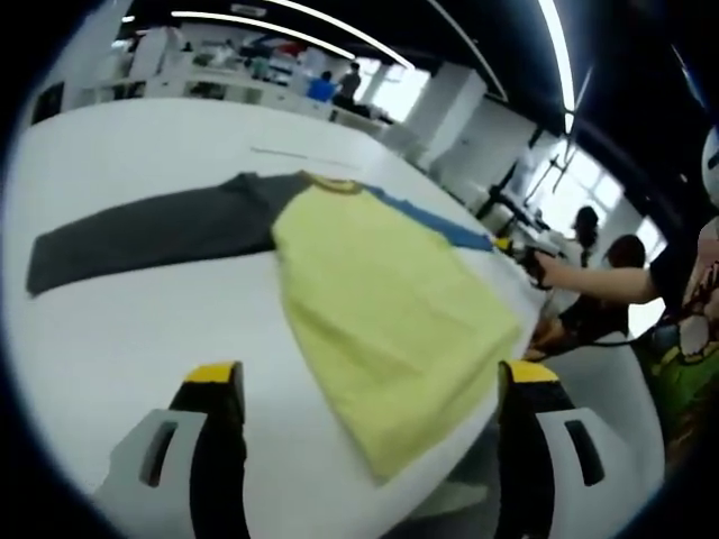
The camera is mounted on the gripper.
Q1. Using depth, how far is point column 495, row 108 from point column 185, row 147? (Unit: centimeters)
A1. 537.9 centimeters.

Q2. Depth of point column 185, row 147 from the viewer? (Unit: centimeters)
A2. 29.7 centimeters.

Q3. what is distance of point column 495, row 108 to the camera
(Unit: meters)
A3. 3.652 meters.

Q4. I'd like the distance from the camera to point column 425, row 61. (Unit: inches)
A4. 142.6 inches.

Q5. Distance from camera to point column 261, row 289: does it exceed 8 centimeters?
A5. Yep.

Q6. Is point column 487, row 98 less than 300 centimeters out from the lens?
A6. Nope.

